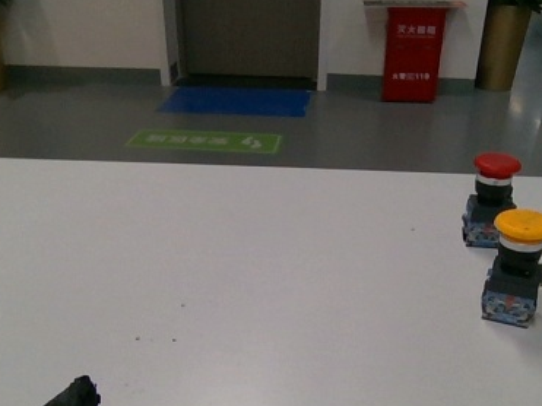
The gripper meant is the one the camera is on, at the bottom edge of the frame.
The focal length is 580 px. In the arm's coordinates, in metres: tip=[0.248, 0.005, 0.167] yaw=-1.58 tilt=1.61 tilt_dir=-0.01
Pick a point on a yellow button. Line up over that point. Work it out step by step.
Yellow button: at (520, 267)
Going straight down, the gripper lands: below the picture
Gap right in the picture ≈ 0.142 m
Gap up in the picture ≈ 0.257 m
Picture right, in the arm's axes = (cos(yaw), sin(yaw)) = (cos(-1.58), sin(-1.58)) = (-0.009, -1.000)
Picture up, in the arm's axes = (-sin(yaw), cos(yaw)) = (1.000, -0.009)
Move = gap right * picture right + gap up * picture up = 0.142 * (-0.009, -1.000) + 0.257 * (1.000, -0.009) = (0.256, -0.144) m
Goal = tip + move = (0.248, 0.005) + (0.256, -0.144) = (0.504, -0.139) m
Distance to move = sqrt(0.256^2 + (-0.144)^2) = 0.294 m
Lined up before the move (within 0.02 m)? 0.294 >= 0.02, so no
